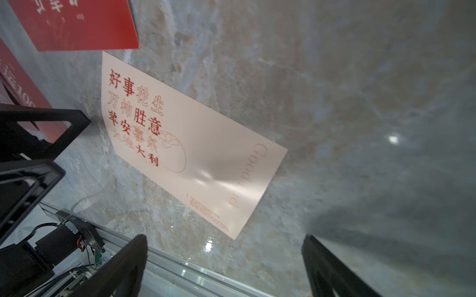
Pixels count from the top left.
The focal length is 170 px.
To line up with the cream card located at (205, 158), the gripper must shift left.
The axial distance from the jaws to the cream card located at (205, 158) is 4.1 cm.
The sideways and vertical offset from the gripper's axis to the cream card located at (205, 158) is 1.7 cm left and 2.9 cm up.
